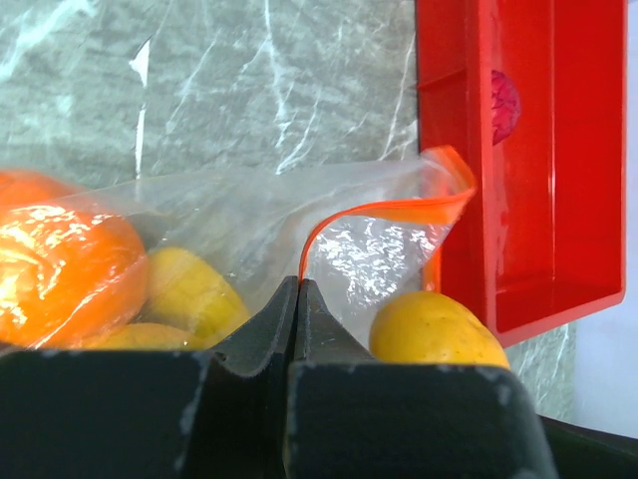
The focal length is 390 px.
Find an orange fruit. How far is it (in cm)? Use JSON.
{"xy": [74, 263], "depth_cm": 16.8}
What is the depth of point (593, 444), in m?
0.16
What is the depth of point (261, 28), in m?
0.27
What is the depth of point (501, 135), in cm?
33.3
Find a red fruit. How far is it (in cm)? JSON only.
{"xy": [505, 100], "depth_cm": 31.9}
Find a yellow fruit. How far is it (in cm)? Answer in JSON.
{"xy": [422, 326], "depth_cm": 14.7}
